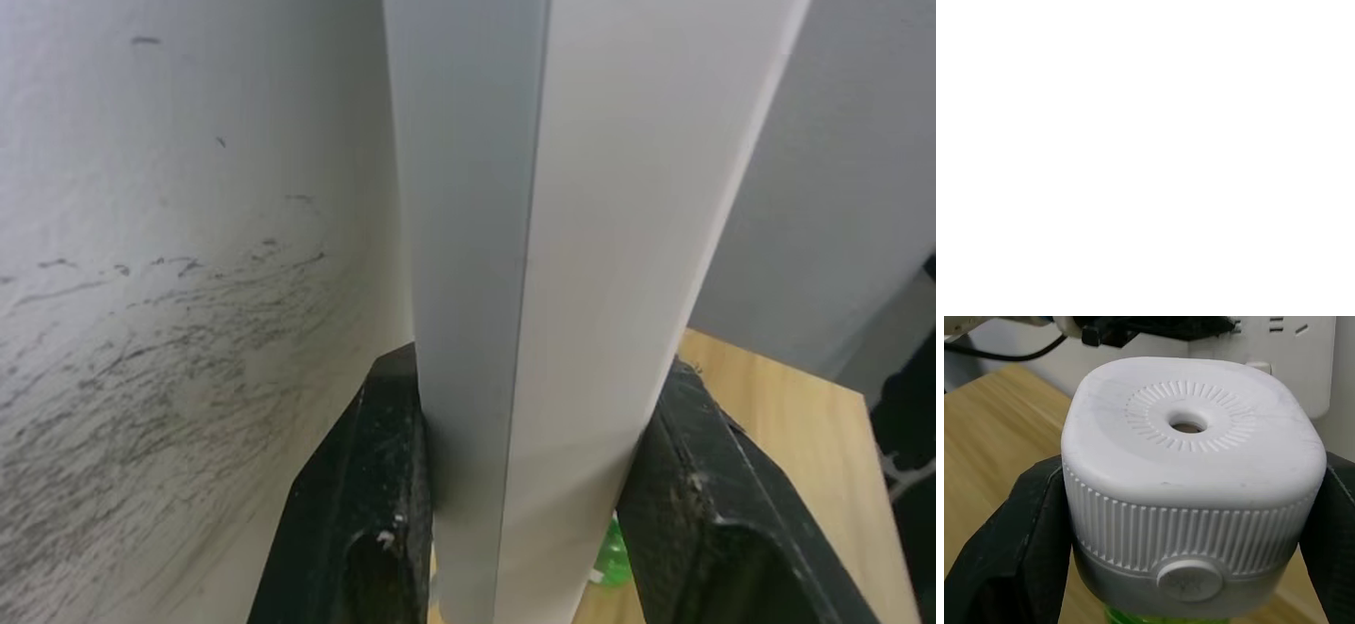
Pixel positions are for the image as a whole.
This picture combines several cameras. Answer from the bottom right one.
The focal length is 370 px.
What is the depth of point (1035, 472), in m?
0.08
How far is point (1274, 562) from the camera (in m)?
0.07
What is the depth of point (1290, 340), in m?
0.23
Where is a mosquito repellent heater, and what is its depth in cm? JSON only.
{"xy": [1191, 478], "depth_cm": 6.5}
